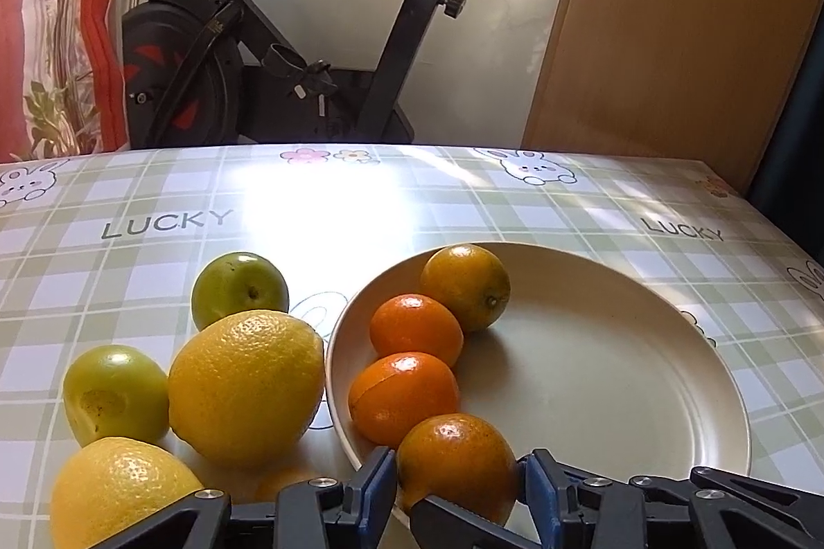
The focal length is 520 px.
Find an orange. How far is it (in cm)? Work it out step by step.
Location: (402, 390)
Edges: (354, 423), (448, 367)
Size in the image = √((448 − 354)² + (423 − 367)²) = 109 px
True size ≈ 3.8 cm
Distance from the camera = focal length × true size / size in the image = 520 × 3.8 / 109 = 18.1 cm
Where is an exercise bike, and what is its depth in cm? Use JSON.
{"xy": [190, 86], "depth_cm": 88.4}
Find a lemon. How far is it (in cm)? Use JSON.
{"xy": [114, 483], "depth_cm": 11.4}
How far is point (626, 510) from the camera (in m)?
0.089
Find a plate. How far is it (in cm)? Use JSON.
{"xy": [591, 371], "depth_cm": 24.7}
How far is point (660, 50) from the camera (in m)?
0.491
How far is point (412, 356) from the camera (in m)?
0.182
